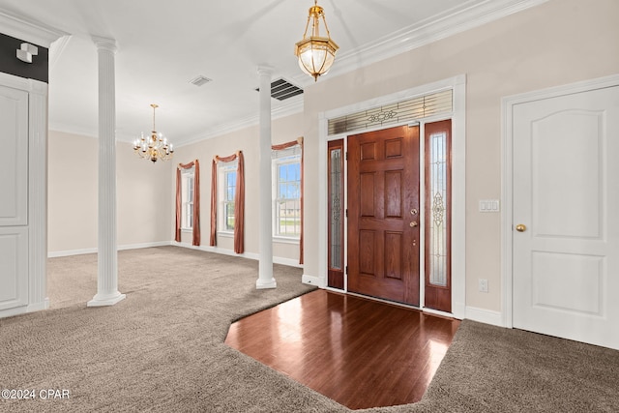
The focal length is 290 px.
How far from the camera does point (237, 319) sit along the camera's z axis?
301 cm

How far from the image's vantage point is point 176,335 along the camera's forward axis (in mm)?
2600

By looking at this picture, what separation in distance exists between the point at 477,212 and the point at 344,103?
2.14 meters

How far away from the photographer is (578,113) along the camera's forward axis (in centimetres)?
247

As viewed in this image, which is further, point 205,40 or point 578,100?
point 205,40

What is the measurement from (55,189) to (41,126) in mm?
4415

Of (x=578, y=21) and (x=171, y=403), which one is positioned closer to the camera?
(x=171, y=403)

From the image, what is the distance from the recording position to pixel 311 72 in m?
2.27

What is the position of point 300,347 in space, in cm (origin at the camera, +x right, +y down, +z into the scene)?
(-8, 118, 244)

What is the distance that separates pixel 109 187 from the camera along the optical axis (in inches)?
134

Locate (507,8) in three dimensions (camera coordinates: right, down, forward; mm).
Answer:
(1859, -1864, 2744)

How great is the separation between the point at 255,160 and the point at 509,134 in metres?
4.78

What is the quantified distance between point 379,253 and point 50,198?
23.7 feet

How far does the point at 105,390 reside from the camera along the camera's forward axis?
1.82 m

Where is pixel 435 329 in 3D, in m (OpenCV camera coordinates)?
(1.20, 1.17, 2.78)

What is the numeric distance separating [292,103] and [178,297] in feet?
12.6

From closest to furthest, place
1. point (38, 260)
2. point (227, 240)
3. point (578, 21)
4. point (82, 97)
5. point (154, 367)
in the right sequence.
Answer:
point (154, 367) < point (578, 21) < point (38, 260) < point (82, 97) < point (227, 240)

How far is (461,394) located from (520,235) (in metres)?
1.66

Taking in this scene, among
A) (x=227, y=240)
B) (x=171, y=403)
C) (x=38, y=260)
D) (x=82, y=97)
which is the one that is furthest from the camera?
(x=227, y=240)

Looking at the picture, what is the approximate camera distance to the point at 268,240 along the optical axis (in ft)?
13.8

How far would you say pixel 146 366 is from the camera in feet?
6.88

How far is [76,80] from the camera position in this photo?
14.5ft
